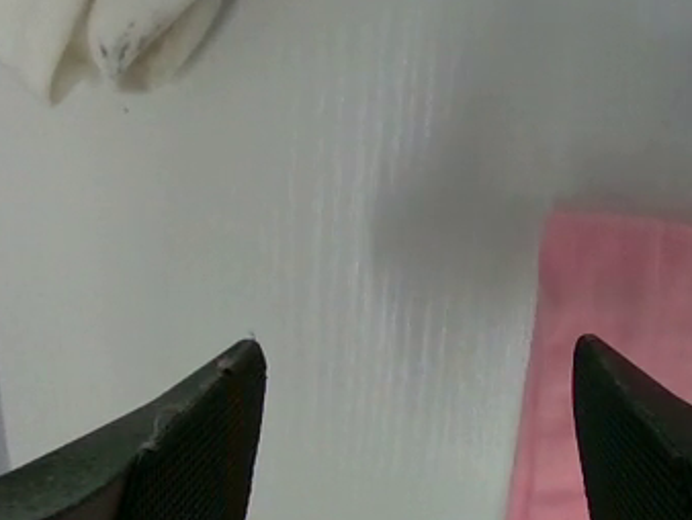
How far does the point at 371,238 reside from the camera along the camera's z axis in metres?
0.18

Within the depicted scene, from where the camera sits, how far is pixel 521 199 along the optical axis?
0.534ft

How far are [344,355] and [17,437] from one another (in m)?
0.13

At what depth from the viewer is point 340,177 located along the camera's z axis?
7.13 inches

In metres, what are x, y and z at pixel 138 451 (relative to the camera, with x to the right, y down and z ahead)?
(-0.024, 0.022, 0.096)

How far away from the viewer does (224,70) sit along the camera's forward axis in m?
0.19

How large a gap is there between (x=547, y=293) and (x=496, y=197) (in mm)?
23

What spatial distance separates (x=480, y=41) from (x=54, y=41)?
94 millimetres

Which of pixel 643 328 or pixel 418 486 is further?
pixel 418 486

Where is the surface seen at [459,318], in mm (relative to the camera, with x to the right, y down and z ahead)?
(25, 13, 178)

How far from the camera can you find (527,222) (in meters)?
0.16

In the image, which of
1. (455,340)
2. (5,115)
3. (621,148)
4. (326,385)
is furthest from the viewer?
(5,115)

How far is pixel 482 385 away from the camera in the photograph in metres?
0.18

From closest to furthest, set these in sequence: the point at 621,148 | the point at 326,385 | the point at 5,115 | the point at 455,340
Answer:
the point at 621,148 < the point at 455,340 < the point at 326,385 < the point at 5,115

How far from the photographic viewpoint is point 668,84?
143mm

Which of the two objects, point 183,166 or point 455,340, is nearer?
point 455,340

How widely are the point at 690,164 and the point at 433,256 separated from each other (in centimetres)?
5.8

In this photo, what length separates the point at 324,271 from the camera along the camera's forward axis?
0.626 feet

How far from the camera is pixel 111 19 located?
171mm

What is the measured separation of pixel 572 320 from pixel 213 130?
3.70 inches

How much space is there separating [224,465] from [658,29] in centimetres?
10.6

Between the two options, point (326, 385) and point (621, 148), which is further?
point (326, 385)

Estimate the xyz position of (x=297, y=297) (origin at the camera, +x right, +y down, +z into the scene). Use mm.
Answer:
(-11, 9, 197)
